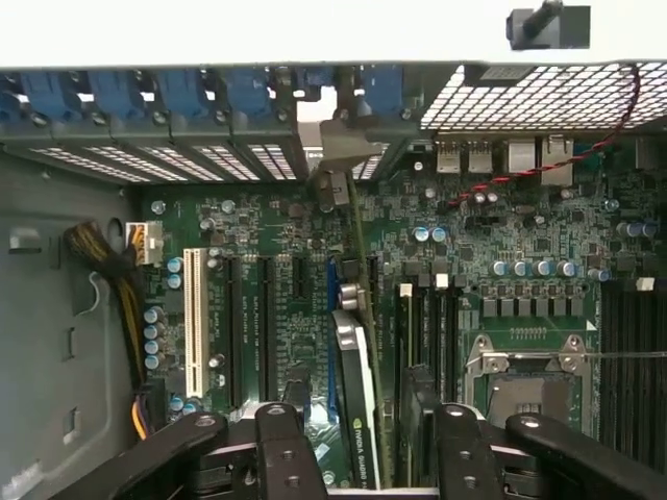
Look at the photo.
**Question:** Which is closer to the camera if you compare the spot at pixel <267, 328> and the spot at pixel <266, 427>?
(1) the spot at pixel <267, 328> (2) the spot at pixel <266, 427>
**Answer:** 2

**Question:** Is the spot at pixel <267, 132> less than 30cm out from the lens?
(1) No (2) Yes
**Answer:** 2

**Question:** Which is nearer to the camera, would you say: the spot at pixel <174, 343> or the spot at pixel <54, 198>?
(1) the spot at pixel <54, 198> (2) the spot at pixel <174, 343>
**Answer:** 1

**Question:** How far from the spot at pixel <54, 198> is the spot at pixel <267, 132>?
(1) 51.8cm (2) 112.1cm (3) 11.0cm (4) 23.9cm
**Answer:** 3

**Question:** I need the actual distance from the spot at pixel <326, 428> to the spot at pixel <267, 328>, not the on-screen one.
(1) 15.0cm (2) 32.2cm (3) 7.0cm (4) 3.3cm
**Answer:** 3

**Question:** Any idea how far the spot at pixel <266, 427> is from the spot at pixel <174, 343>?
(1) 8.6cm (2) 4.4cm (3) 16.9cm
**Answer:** 3

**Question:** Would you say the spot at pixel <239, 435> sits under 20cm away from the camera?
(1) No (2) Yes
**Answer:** 2

